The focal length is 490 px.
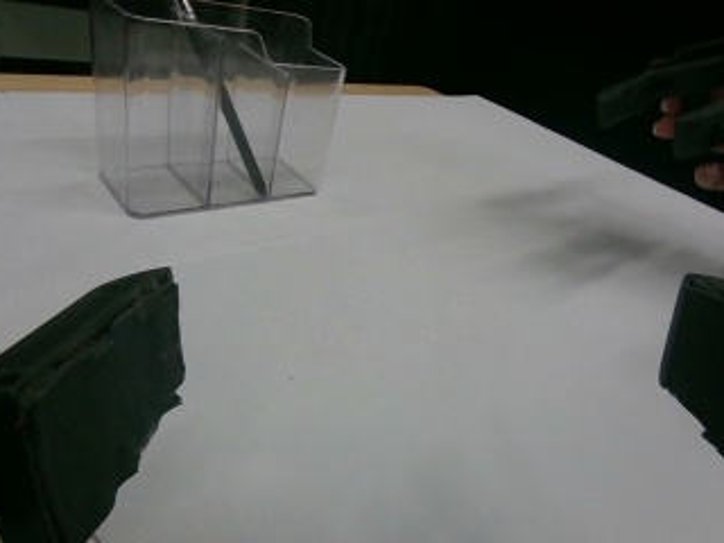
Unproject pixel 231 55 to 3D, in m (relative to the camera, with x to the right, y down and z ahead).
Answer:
(-0.065, -0.108, 0.247)

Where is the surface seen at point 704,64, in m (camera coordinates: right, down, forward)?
(0.232, -0.140, 0.323)

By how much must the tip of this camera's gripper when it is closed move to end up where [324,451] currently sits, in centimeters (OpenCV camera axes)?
(-2.7, 5.9, 6.9)

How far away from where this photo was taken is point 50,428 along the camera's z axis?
56 millimetres

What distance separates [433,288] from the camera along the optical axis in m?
0.288

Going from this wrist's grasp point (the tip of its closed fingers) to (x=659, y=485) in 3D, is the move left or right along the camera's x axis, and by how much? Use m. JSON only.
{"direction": "right", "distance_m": 0.115}

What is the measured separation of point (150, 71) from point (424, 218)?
7.93 inches

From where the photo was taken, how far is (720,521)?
0.647 ft

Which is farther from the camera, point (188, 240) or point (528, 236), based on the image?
point (528, 236)

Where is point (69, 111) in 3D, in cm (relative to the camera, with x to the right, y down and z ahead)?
(-21.3, -11.6, 36.1)

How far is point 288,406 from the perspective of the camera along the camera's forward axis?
0.640 ft

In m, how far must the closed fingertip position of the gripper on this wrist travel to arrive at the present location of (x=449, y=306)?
0.168

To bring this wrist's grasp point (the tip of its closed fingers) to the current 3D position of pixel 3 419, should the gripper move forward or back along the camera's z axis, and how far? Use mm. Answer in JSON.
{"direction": "back", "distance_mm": 60}

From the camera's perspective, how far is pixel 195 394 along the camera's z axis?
0.620 feet

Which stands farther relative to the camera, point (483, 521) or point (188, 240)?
point (188, 240)

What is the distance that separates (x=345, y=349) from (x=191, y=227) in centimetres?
11.8

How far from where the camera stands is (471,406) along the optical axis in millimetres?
218

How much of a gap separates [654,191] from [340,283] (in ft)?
1.570

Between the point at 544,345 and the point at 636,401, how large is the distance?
53 millimetres

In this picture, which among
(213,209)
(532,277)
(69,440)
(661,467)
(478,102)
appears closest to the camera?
(69,440)

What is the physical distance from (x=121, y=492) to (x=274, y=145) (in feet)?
0.678

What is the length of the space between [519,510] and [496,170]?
0.366m

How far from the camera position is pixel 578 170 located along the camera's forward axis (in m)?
0.552

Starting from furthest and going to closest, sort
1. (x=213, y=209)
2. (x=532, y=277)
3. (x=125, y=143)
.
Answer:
(x=532, y=277) → (x=213, y=209) → (x=125, y=143)

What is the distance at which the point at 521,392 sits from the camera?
23.3 cm

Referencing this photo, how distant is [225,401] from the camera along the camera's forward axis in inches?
7.46
